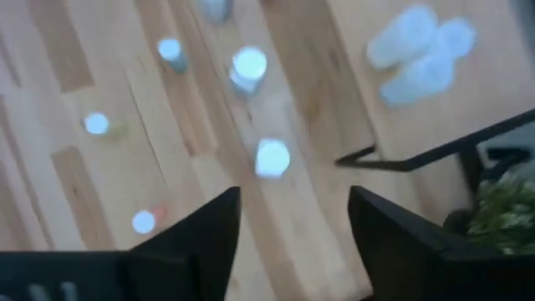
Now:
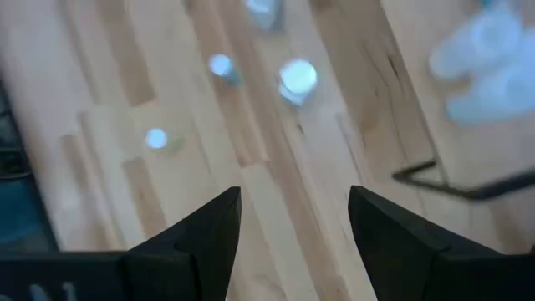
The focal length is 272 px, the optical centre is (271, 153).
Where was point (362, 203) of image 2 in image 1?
on the gripper
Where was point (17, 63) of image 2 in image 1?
out of view
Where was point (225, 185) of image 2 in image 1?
[174, 177]
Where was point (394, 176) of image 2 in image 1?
[336, 162]
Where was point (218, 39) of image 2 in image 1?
[165, 24]
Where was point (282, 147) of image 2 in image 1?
[232, 135]
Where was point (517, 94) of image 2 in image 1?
[436, 76]
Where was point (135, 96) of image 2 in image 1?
[68, 79]
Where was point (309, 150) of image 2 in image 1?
[259, 139]
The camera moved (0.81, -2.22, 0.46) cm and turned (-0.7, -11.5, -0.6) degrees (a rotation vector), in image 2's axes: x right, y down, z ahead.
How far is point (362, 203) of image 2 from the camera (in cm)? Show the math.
Same point in image 1: it moves with the camera, so can't triangulate
Estimated depth ≈ 9.2 cm
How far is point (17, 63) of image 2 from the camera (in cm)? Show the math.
Same point in image 1: out of view, so can't triangulate
Estimated depth ≈ 43.9 cm
